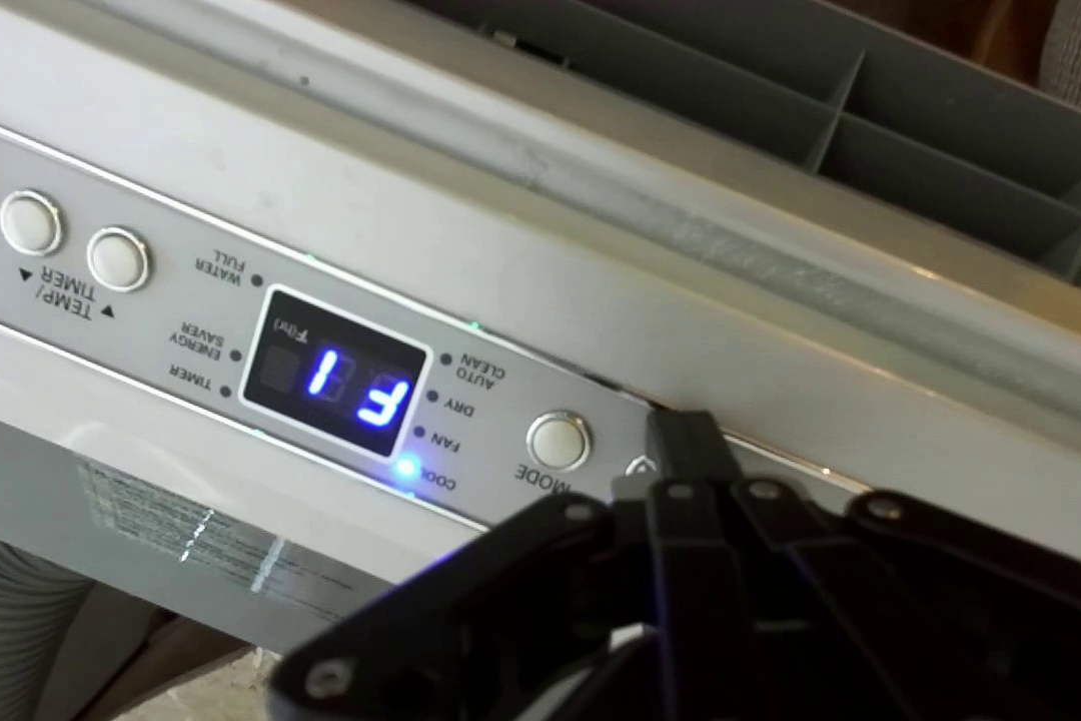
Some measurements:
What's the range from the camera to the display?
Approximately 7.1 inches.
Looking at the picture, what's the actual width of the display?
Approximately 1.6 inches.
